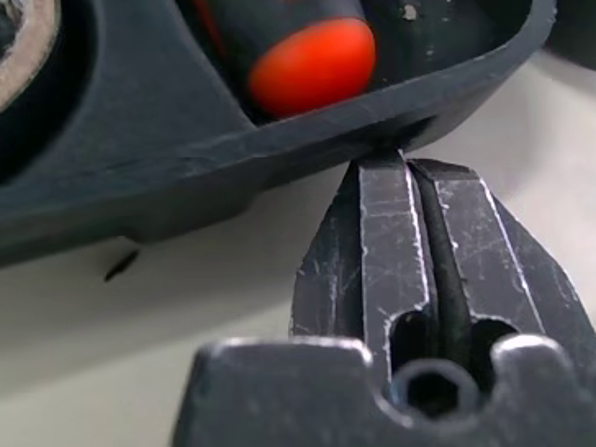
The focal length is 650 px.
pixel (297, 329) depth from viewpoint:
6.8 centimeters
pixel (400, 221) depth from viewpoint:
7.4 centimeters
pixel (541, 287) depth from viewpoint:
6.6 centimeters
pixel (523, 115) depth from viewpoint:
13.4 centimeters
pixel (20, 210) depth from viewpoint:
7.3 centimeters
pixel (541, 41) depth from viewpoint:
9.4 centimeters
